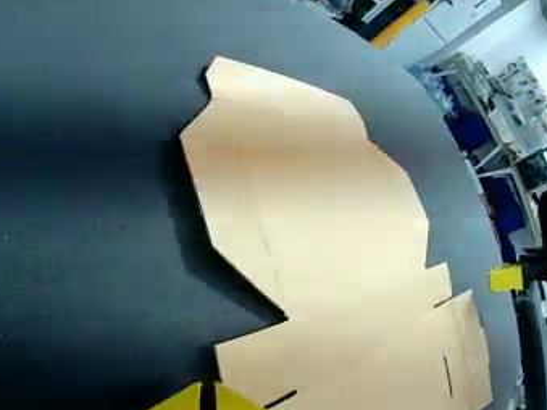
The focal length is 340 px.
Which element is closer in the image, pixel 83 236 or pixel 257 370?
pixel 83 236

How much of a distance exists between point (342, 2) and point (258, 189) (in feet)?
10.965

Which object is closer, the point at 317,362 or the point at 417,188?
the point at 317,362

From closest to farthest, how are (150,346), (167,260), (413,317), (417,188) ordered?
(150,346), (167,260), (413,317), (417,188)

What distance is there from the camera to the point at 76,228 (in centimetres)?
12.1

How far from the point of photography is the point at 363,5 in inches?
118.46

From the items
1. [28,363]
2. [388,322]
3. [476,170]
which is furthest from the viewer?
[476,170]

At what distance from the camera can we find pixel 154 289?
0.429ft

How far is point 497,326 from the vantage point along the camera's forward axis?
0.438 m

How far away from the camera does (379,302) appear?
226mm

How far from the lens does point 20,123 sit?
12.3cm

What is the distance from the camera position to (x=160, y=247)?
0.465 ft

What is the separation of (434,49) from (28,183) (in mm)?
4765

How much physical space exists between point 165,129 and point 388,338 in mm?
196

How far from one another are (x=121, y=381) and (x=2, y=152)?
110 mm

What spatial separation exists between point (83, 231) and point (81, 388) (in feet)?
0.206

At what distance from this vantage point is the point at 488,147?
3776 millimetres

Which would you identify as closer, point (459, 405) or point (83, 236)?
point (83, 236)

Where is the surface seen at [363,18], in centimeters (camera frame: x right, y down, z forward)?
(99.9, -193.3, 307.0)

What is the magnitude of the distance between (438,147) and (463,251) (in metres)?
0.203

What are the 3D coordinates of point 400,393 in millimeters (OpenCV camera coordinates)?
(97, 127, 205)

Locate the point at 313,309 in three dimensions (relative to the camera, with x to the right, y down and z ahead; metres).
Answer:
(0.023, 0.056, 0.181)

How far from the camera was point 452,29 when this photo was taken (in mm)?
3463
